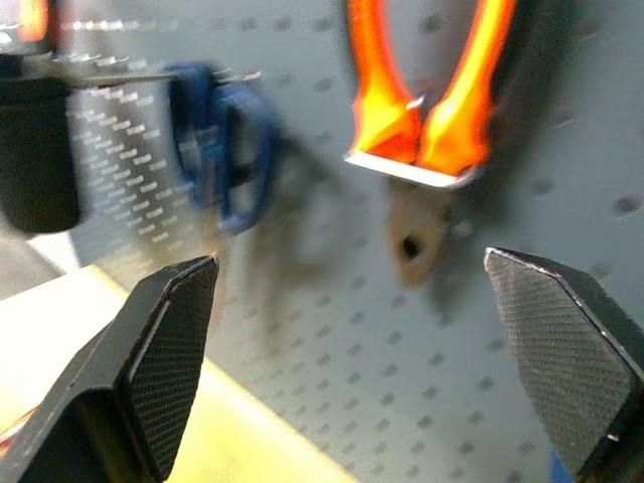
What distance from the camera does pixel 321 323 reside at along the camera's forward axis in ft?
0.78

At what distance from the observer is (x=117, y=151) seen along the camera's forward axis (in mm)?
315

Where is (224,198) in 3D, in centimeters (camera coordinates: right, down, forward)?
(-4.9, -2.2, 21.4)

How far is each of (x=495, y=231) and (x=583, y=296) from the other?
0.246ft

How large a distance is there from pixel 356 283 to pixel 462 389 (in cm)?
7.2

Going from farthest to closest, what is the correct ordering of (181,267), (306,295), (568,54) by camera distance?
(306,295)
(568,54)
(181,267)

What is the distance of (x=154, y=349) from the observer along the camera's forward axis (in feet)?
0.22

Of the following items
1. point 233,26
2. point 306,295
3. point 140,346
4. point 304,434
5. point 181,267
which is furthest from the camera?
point 304,434

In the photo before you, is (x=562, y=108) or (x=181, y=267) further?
(x=562, y=108)

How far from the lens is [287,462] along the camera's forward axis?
291 mm

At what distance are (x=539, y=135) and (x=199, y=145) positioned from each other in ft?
0.52

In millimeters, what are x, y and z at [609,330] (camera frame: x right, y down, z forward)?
(48, 15, 63)

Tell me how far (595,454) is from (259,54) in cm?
18.3

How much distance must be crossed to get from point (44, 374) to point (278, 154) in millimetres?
358

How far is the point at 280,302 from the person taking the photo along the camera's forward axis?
25.4cm

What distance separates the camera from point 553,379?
0.08m

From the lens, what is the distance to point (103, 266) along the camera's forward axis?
18.66 inches

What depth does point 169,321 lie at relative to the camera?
0.07m

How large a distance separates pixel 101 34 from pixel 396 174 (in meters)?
0.24

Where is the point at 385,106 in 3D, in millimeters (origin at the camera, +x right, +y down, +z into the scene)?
(21, -41, 122)

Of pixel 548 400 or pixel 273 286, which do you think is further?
pixel 273 286

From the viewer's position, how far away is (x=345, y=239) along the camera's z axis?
195 mm
